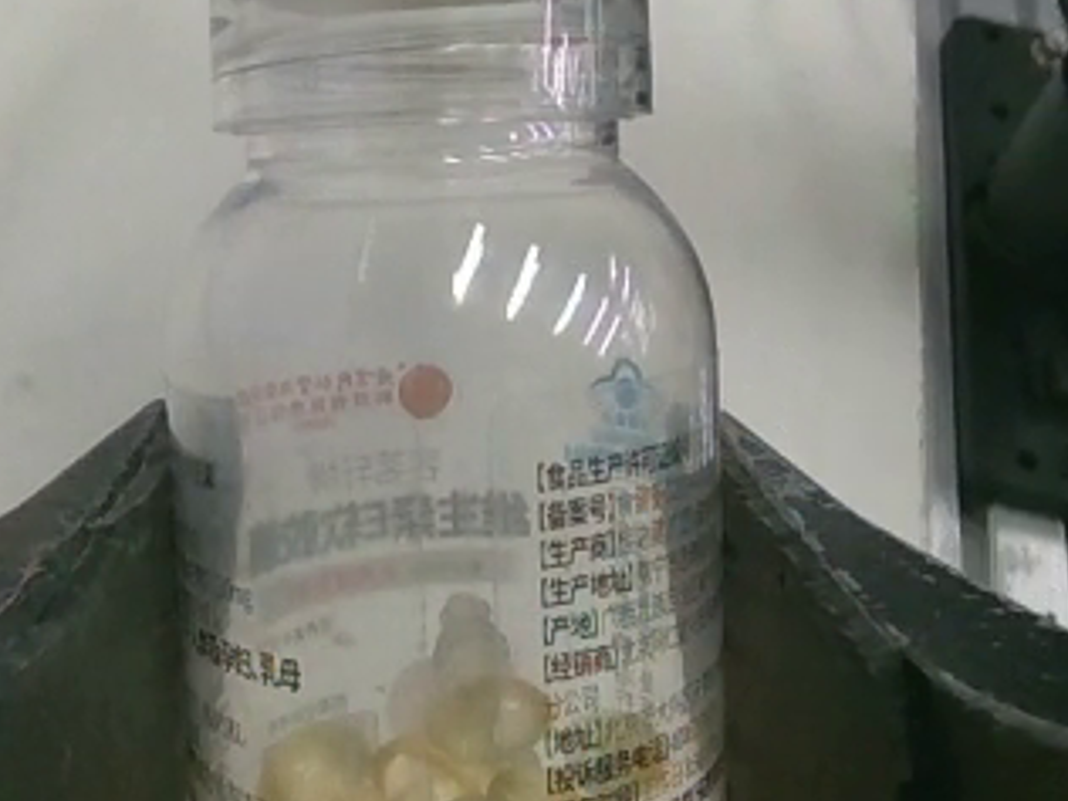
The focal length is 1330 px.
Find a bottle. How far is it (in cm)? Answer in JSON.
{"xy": [441, 343], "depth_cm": 10.3}
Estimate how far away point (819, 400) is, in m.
0.368
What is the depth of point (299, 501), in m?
0.105
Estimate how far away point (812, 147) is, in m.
0.430
